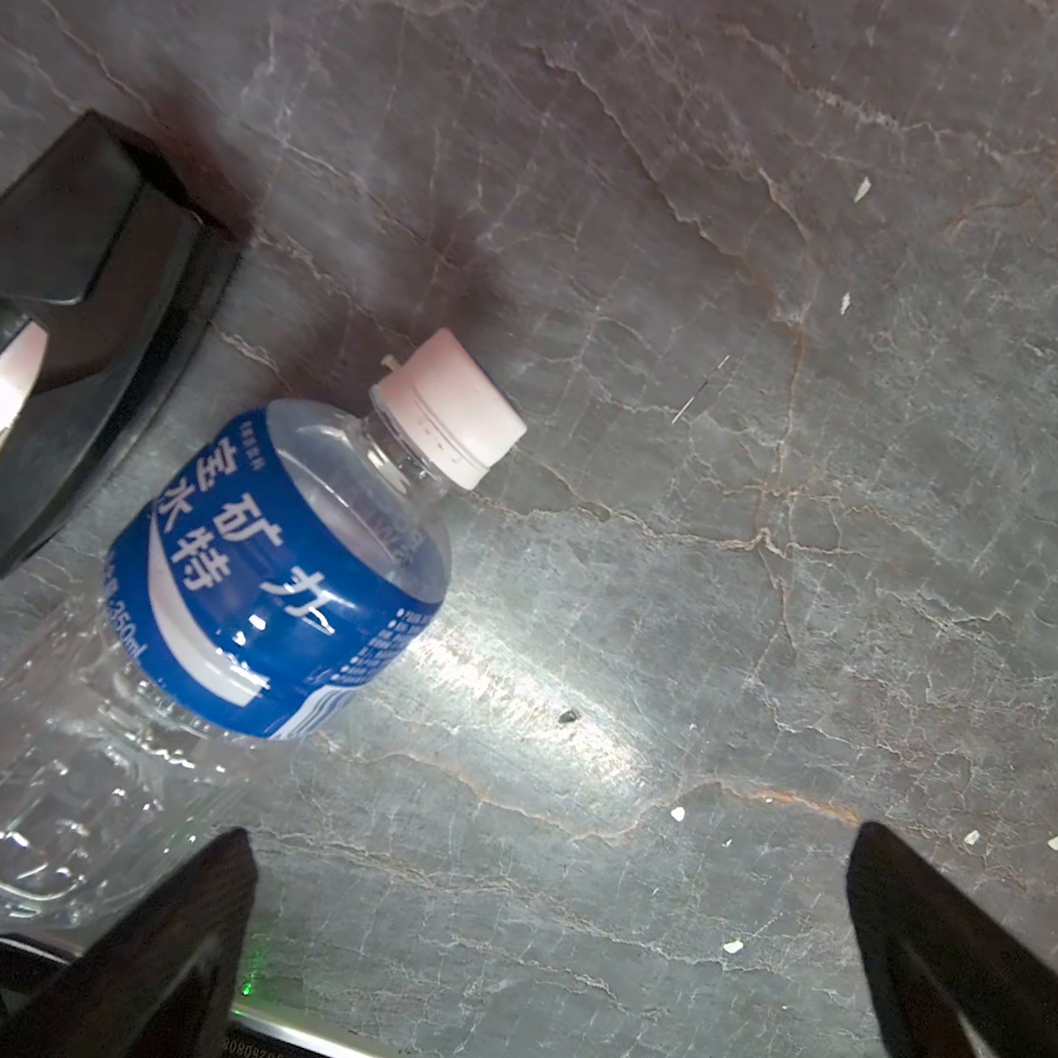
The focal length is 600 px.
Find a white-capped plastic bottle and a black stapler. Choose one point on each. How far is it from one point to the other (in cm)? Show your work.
White-capped plastic bottle: at (274, 579), depth: about 11.6 cm
Black stapler: at (23, 359), depth: about 13.3 cm
Difference across the image: about 7.7 cm
Depth difference = 13.3 - 11.6 = 1.7 cm
Distance = sqrt(difference across the image^2 + depth difference^2) = sqrt(7.7^2 + 1.7^2) = 7.9 cm
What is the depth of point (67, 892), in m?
0.133
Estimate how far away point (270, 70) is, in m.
0.144
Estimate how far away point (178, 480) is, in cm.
12.7
